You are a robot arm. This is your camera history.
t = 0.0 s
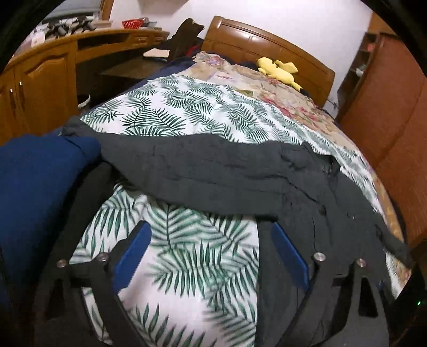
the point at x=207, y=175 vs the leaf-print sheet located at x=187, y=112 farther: the leaf-print sheet located at x=187, y=112
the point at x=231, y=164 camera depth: 11.4 in
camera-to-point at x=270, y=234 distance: 8.8 in
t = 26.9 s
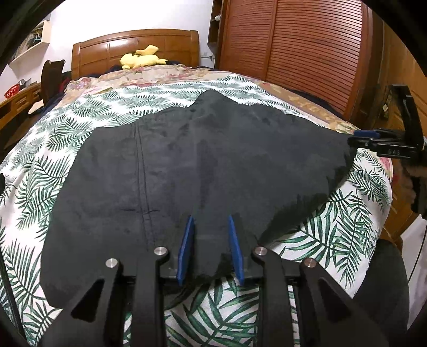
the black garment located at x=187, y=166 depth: 6.5 in
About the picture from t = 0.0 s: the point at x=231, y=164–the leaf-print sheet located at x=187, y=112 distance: 8.5 in
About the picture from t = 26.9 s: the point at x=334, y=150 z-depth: 9.2 in
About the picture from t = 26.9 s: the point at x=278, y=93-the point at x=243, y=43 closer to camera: the point at x=278, y=93
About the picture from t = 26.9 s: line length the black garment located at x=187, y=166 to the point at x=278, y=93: 29.0 in
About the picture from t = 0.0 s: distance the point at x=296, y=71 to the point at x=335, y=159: 49.5 in
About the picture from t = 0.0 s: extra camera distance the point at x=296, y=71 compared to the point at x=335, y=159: 28.8 in
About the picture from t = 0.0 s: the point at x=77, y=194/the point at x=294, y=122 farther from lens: the point at x=294, y=122
